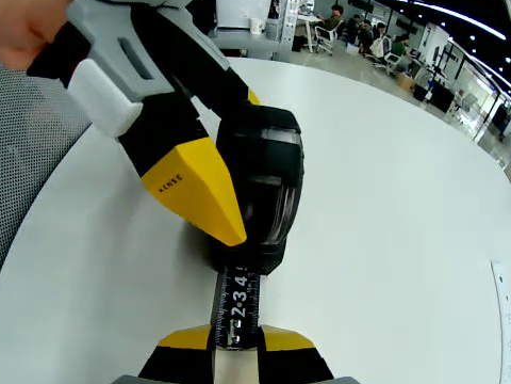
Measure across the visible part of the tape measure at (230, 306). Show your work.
True span ≈ 2.4 cm
Edges: (213, 306), (258, 308)
Span in pixels = sqrt((258 - 213)^2 + (308 - 306)^2) = 45 px
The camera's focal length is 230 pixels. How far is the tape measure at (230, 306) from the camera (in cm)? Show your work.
Distance from the camera = focal length * true span / span in pixels = 230 * 2.4 / 45 = 12.3 cm
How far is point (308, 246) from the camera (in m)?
0.158
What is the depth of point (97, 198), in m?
0.177
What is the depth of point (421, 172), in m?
0.220
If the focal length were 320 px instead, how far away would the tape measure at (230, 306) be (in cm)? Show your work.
Distance from the camera = focal length * true span / span in pixels = 320 * 2.4 / 45 = 17.1 cm
